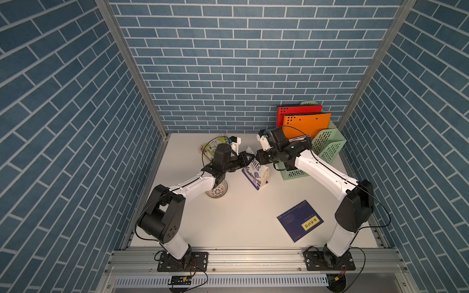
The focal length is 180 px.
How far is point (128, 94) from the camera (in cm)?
88.3
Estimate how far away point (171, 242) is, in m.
0.54
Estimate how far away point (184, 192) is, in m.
0.51
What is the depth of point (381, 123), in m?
0.87
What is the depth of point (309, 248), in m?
0.76
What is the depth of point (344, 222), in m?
0.51
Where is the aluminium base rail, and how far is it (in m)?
(222, 262), 0.762 m
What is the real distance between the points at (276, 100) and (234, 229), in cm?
74.0
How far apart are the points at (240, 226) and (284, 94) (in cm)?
74.9
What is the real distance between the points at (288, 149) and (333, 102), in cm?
67.4
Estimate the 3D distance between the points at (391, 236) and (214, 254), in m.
0.81
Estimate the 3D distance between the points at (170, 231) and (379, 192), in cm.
95.4
